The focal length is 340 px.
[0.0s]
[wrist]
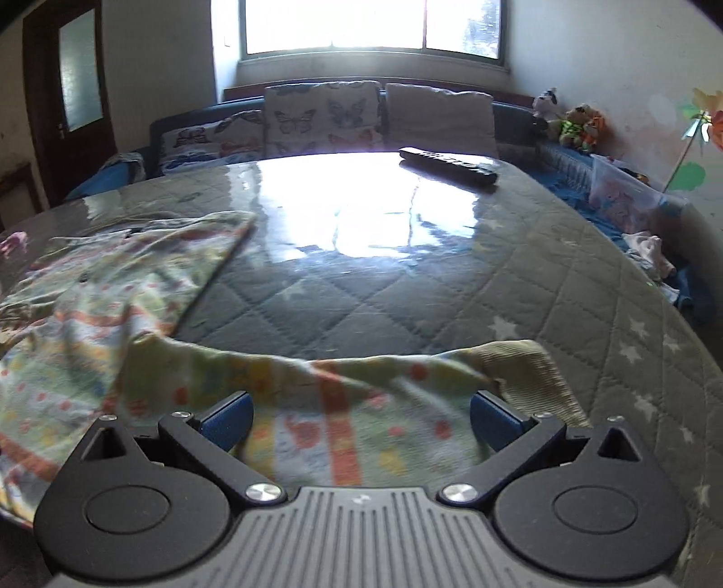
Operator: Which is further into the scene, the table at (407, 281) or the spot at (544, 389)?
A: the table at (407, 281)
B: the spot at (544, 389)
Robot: A
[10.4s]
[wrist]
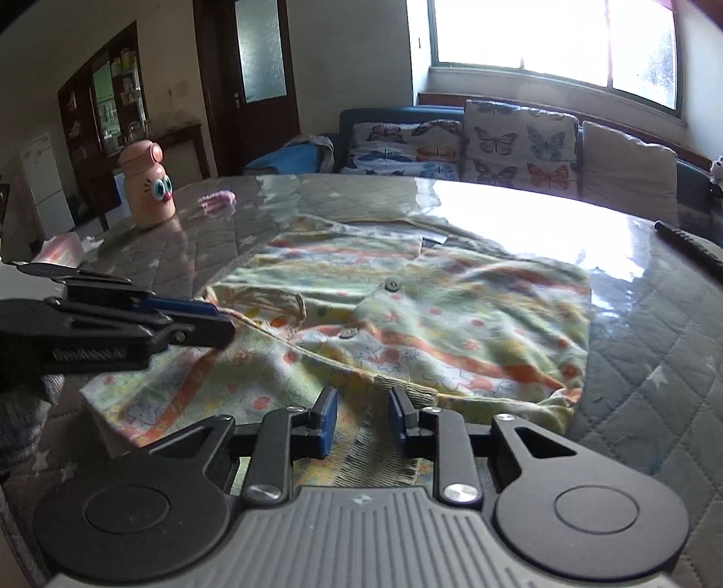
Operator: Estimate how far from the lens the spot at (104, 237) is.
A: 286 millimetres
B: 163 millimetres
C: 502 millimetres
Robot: C
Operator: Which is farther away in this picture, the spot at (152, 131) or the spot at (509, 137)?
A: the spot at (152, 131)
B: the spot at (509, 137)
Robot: A
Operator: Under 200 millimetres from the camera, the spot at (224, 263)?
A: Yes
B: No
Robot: B
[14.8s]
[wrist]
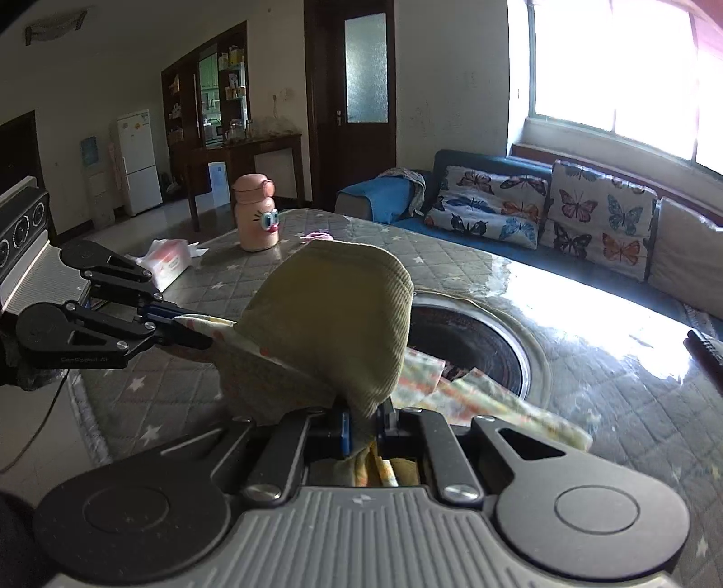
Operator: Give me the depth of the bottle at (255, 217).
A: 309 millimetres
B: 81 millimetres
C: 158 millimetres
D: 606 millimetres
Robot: D
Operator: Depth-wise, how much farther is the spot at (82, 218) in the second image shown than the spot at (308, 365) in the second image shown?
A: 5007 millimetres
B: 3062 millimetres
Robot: B
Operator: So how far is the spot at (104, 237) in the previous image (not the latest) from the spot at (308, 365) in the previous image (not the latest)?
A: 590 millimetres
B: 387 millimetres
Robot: A
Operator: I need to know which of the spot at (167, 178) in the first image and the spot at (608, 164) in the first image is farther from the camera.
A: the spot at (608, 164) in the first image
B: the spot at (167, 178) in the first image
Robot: A
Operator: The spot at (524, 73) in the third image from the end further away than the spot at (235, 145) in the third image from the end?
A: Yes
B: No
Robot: A
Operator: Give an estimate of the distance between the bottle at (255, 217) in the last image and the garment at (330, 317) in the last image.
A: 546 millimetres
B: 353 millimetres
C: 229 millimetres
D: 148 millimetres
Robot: A
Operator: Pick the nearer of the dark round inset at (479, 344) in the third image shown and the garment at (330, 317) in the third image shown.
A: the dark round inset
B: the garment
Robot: B
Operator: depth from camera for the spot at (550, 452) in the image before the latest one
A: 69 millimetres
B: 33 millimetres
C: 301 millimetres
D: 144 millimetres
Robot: A
